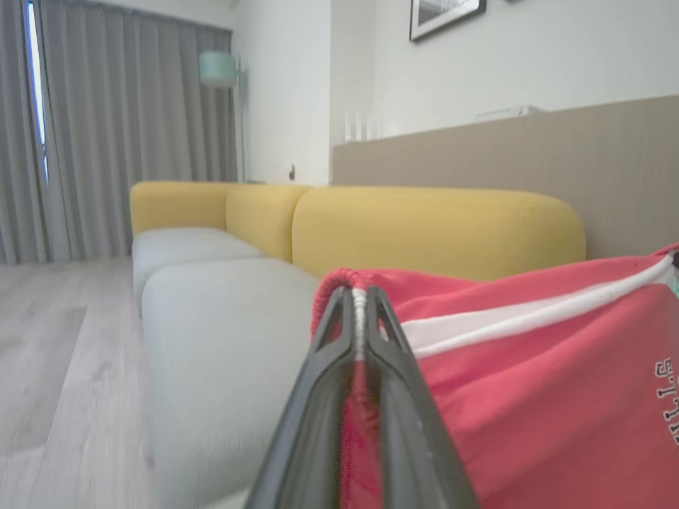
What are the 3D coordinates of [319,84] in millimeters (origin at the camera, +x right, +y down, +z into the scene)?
(-107, -924, 1917)

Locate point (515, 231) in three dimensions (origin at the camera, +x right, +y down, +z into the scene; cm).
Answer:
(35.9, -4.7, 68.9)

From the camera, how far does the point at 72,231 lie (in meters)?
2.940

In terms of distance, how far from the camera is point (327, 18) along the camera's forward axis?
5.896 ft

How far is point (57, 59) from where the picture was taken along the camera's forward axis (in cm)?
272.8

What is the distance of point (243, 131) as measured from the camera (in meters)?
3.219

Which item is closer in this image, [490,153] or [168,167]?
[490,153]

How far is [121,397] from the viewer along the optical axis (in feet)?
3.659

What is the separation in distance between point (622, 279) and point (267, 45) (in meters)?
2.896

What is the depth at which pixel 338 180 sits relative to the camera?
6.108 ft

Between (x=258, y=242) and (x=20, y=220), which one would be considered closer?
(x=258, y=242)

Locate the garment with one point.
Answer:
[540,367]

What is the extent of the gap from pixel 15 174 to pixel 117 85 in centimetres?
105.7

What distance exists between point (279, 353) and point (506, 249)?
496mm

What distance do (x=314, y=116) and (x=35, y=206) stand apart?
242.5cm

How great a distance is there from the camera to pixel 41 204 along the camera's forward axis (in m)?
2.820

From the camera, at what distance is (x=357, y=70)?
1.879 meters

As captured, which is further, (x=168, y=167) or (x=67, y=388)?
(x=168, y=167)
